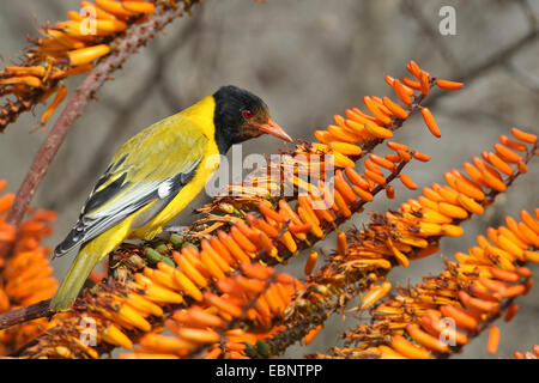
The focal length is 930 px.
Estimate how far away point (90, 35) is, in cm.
40.4
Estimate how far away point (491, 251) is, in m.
0.349
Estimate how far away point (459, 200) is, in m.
0.357
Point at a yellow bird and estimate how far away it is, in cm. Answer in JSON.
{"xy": [158, 177], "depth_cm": 58.8}
